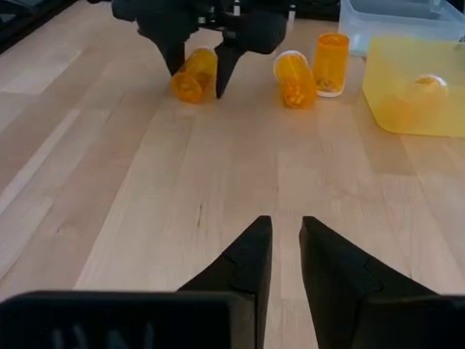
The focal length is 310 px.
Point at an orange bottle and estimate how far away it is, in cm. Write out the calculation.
Pixel: (194, 79)
Endpoints: (190, 102), (198, 48)
Span in the image = sqrt((198 - 190)**2 + (102 - 48)**2) = 55 px
Physical span ~ 6.6 cm
Distance from the camera = focal length * physical span / span in the image = 310 * 6.6 / 55 = 37.2 cm
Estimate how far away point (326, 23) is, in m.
0.62
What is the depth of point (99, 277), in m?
0.21
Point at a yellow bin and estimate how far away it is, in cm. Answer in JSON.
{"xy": [448, 88], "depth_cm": 32.0}
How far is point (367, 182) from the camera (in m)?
0.31
